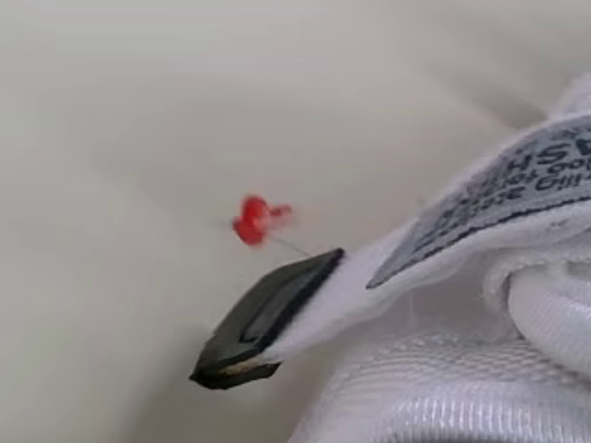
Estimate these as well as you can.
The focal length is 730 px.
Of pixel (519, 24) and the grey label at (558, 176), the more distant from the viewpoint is pixel (519, 24).
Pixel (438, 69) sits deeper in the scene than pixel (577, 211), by 13 cm.
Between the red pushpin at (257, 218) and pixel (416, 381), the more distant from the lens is the red pushpin at (257, 218).
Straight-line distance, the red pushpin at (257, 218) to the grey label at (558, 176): 8 cm.
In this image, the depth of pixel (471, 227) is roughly 7 cm.
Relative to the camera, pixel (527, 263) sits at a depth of 6 cm.
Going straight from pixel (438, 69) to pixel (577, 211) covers 14 cm.
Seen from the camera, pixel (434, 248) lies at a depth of 7 cm.
